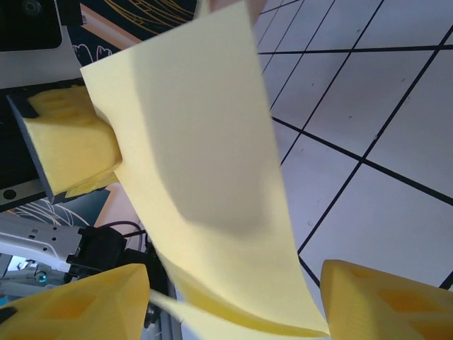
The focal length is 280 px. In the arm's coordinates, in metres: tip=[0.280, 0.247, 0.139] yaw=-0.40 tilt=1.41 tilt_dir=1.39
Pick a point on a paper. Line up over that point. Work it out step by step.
Paper: pixel (206, 163)
Going straight down, the gripper lands: below the picture
Error right in the picture ≈ 0.028 m
Error up in the picture ≈ 0.012 m
Picture right, in the arm's axes = (cos(yaw), sin(yaw)) = (cos(-0.40), sin(-0.40)) = (0.921, -0.389)
Picture up, in the arm's axes = (-sin(yaw), cos(yaw)) = (0.389, 0.921)
Move = error right × picture right + error up × picture up = 0.028 × (0.921, -0.389) + 0.012 × (0.389, 0.921) = (0.030, 0.000) m
Target = tip + move = (0.280, 0.247) + (0.030, 0.000) = (0.310, 0.247) m
Distance to move = √(0.030² + 0.000²) = 0.030 m
Lined up before the move (within 0.02 m)? 0.030 ≥ 0.02, so no
